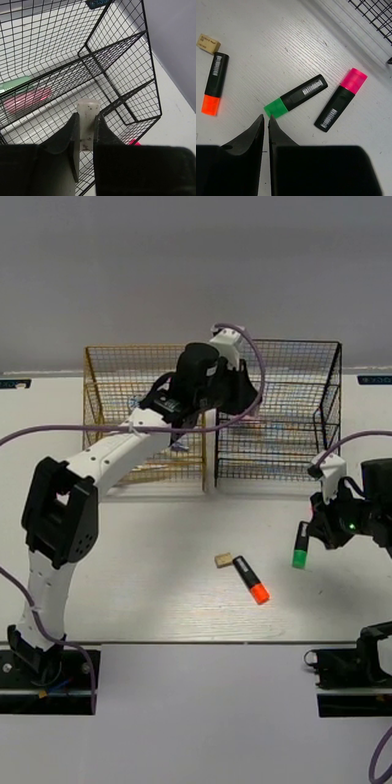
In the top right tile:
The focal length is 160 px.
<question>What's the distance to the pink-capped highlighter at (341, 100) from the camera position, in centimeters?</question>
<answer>24.1 centimeters</answer>
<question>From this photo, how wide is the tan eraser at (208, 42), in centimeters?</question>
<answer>2.3 centimeters</answer>
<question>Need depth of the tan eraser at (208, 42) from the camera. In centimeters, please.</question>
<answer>26.0 centimeters</answer>
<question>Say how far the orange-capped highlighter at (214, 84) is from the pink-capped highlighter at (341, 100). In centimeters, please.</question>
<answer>20.3 centimeters</answer>
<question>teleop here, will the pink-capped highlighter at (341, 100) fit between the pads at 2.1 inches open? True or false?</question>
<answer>True</answer>
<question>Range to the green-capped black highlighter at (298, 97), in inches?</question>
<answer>9.8 inches</answer>
